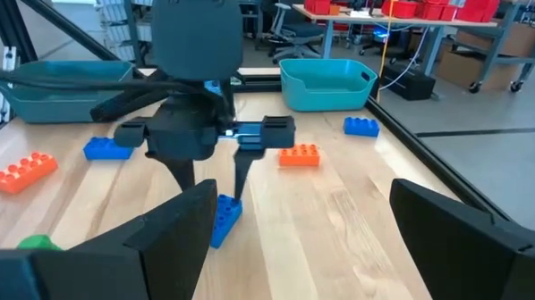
[request] In standard image pixel coordinates, would the check x(the orange brick at pixel [299, 156]) < x(the green block at pixel [38, 242]) pass?
[reply] no
[request] If a function returns true when its first argument is nearer the camera, does `check(the green block at pixel [38, 242], the orange brick at pixel [299, 156])` return true?
[reply] yes
[request] In a mirror-image copy of the picture, is the green block at pixel [38, 242] farther left than the orange brick at pixel [299, 156]?
[reply] no
[request] If the true camera distance of the green block at pixel [38, 242] were mistakenly recorded as the distance of the orange brick at pixel [299, 156], would the recorded value for the orange brick at pixel [299, 156] be too high or too low?
[reply] too low
